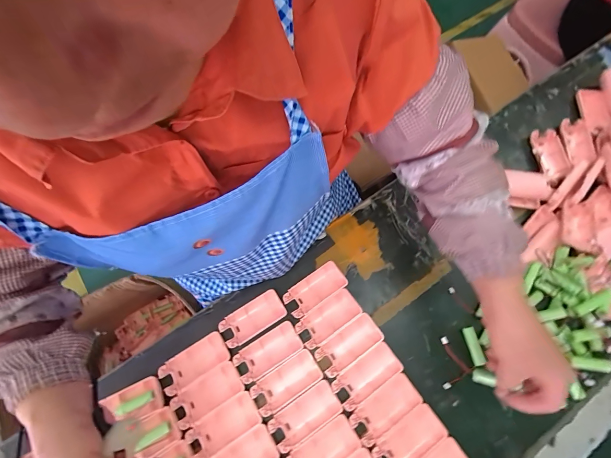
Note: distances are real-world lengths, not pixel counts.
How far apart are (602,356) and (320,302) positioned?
38.8 centimetres

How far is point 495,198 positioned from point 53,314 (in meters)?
0.51

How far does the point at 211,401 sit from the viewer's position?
40.2 centimetres

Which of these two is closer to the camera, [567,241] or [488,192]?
[488,192]

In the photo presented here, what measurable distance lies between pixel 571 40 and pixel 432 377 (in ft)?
3.77

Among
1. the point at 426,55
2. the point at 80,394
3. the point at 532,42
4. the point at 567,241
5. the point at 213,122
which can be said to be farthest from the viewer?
the point at 532,42

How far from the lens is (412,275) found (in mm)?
461

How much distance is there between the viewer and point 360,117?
0.883 ft

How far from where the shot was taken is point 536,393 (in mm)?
300

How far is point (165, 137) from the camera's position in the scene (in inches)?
7.49

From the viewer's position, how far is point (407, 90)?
0.862 ft

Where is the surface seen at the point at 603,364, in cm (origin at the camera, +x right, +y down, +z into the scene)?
(39.4, 17.9, 39.3)

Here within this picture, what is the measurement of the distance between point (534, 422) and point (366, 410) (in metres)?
0.22

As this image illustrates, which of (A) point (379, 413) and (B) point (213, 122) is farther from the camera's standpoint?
(A) point (379, 413)

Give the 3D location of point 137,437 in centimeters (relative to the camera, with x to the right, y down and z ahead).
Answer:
(-16.4, 20.4, 29.0)

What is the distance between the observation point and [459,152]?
32.6 centimetres

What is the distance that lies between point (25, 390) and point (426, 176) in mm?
468

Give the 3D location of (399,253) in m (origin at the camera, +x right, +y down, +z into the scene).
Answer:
(0.150, 0.040, 0.473)

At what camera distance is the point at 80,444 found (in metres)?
0.25

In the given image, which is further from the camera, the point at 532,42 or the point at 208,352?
the point at 532,42

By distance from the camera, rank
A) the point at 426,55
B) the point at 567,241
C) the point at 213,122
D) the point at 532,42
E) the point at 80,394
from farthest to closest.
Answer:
the point at 532,42
the point at 567,241
the point at 80,394
the point at 426,55
the point at 213,122

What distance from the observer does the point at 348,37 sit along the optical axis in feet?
0.67

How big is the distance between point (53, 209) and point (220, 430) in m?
0.34
